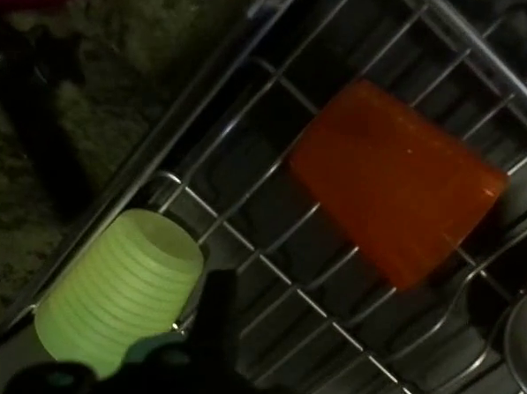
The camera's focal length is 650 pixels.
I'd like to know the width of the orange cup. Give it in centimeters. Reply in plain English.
Somewhere near 8.9 cm.
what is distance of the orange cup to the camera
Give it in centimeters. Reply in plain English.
Close to 29.3 cm.
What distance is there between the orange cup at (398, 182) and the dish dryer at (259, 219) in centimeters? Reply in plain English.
The distance is about 12.7 cm.
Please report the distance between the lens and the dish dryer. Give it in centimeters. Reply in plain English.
Depth: 39.9 cm.
